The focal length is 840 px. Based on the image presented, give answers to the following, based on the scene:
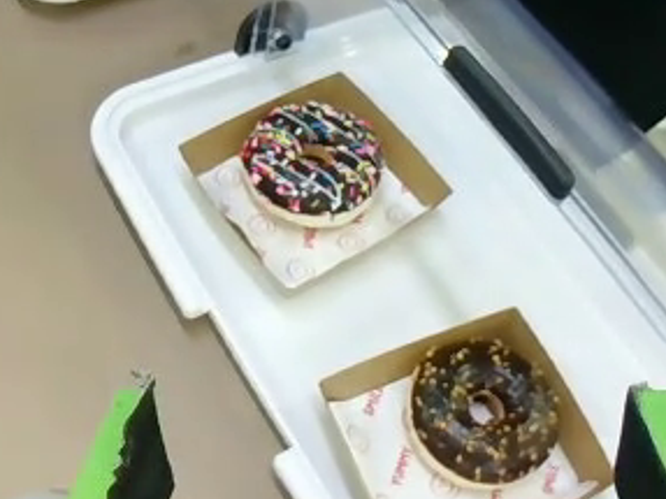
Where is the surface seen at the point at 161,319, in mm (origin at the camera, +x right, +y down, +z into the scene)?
(-108, 44, 521)

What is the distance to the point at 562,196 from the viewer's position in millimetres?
376

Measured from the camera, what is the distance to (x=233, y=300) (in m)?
0.526

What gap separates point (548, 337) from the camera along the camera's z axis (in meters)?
0.549

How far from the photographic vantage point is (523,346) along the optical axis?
517 mm

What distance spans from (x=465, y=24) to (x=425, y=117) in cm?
19.1

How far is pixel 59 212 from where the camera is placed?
54.8 centimetres

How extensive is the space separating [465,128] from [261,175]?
17.7cm

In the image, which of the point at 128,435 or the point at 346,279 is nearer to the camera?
the point at 128,435

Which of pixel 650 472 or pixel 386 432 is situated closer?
pixel 650 472

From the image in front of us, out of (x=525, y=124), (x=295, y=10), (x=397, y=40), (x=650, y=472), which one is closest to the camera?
(x=650, y=472)

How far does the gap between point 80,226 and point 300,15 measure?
8.49 inches

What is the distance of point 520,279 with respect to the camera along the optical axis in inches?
22.45

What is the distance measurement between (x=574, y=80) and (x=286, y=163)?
0.199m

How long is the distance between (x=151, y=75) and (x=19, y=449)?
0.976 ft

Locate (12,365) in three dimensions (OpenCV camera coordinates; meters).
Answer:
(-0.196, 0.073, 0.489)

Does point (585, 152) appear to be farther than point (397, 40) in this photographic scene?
No

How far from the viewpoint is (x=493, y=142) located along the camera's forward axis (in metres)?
0.631

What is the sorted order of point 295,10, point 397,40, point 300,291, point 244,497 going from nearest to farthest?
point 244,497 → point 300,291 → point 295,10 → point 397,40

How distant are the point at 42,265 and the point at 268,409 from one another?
0.175 m

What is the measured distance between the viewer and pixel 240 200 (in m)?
0.554

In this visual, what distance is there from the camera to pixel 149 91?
58.0 centimetres

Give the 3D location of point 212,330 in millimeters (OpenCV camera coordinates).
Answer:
(-75, 51, 522)
